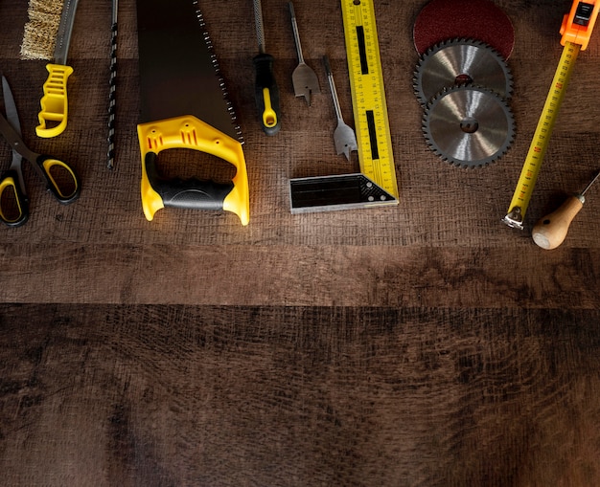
the black scissor handle at (59, 179) real width ... 0.039 m
the yellow tape measure at (542, 136) breadth ... 0.020 m
the yellow tape measure at (542, 136) depth value ... 1.088 m
the circular saw blade at (461, 69) len ... 0.116 m
